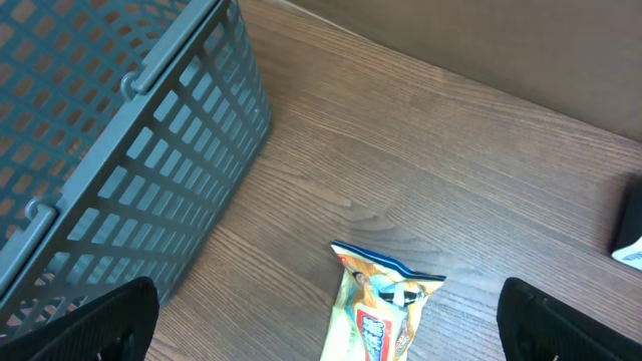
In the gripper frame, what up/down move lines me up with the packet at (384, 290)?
down by 189 mm
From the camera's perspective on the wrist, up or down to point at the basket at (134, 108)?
up
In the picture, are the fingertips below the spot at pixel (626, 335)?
no
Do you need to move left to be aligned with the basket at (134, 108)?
yes
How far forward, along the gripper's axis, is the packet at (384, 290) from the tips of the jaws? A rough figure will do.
194 mm
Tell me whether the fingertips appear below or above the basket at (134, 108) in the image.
below
